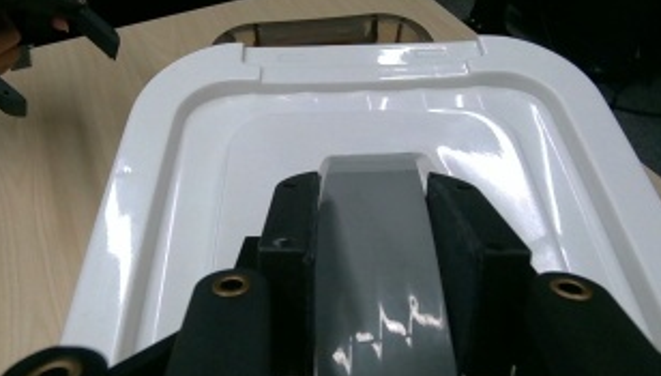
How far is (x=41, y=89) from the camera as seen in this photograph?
1.627 ft

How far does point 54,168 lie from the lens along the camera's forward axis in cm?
42.5

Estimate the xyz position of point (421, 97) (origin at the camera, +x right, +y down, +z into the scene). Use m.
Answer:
(0.034, -0.033, 0.173)

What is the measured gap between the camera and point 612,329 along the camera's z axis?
6.2 cm

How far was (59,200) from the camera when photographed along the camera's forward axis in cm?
40.1

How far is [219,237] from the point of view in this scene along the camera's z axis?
0.412 feet

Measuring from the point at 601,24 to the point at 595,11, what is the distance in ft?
0.160

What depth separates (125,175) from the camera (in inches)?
5.54

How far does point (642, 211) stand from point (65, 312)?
35.9 centimetres

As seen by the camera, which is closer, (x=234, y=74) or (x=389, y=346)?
(x=389, y=346)

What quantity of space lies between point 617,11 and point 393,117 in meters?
1.666

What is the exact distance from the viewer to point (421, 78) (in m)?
0.172

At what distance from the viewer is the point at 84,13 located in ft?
1.195

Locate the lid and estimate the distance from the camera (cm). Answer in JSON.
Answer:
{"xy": [194, 166], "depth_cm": 15.1}

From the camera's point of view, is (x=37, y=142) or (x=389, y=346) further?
(x=37, y=142)

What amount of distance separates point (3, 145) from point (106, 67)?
13.9 centimetres

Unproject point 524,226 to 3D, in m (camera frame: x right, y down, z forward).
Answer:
(0.056, 0.011, 0.135)

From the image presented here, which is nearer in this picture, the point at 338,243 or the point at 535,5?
the point at 338,243
